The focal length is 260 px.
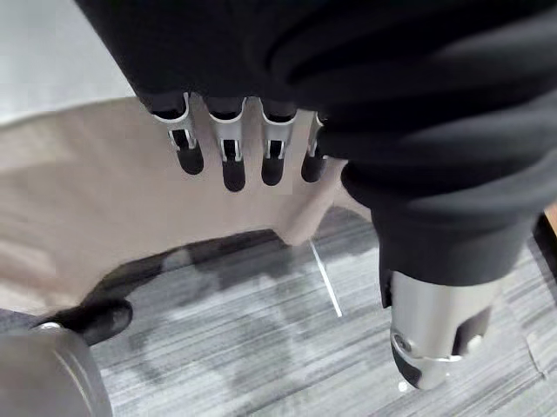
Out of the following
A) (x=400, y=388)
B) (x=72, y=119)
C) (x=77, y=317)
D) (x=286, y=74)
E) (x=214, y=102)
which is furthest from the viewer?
(x=400, y=388)

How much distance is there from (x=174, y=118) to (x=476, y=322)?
0.452 feet

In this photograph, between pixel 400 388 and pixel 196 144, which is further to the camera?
pixel 400 388

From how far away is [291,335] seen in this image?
21.75 inches

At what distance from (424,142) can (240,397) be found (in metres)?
0.584

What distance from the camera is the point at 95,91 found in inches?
5.40

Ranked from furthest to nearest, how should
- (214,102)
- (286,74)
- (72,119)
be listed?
(72,119) > (214,102) > (286,74)

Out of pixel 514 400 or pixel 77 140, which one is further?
pixel 514 400

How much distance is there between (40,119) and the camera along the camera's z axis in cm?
13.3

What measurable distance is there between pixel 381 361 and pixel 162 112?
0.646 m

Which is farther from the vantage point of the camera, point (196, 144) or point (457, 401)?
point (457, 401)

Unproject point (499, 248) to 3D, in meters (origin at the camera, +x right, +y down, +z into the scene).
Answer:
(0.050, 0.007, 0.062)

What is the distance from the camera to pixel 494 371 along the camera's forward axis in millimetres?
644

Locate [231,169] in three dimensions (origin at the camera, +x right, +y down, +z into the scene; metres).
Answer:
(-0.034, -0.029, 0.165)

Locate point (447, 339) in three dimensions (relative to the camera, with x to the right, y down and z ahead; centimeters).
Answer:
(5.0, 3.8, 8.2)

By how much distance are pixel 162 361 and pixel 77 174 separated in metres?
0.450

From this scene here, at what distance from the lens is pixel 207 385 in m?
0.495

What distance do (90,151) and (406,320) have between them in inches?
7.33

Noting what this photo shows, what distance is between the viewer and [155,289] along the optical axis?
523mm

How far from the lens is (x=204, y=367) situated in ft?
1.647

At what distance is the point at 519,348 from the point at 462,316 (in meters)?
0.874

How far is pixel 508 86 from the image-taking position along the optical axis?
4.3cm

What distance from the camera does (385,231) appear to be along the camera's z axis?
0.076m
